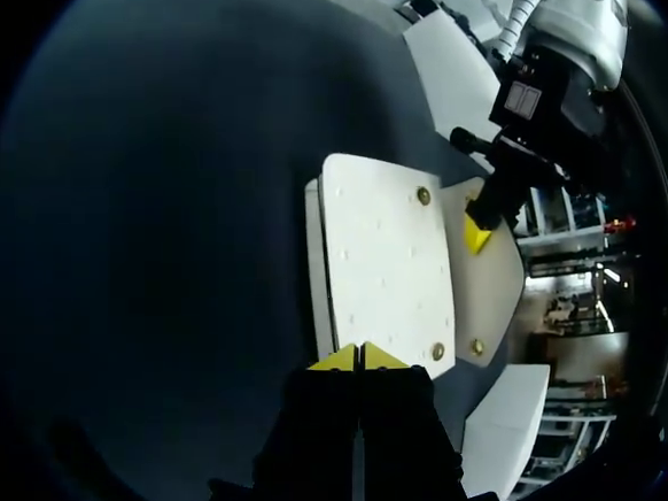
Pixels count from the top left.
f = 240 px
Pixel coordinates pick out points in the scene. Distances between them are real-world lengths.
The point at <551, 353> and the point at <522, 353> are 0.543 m apart.
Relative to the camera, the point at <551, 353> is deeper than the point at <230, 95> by 2.232 m.
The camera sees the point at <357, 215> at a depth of 0.177 m.
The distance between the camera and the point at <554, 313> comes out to 2.523 m.
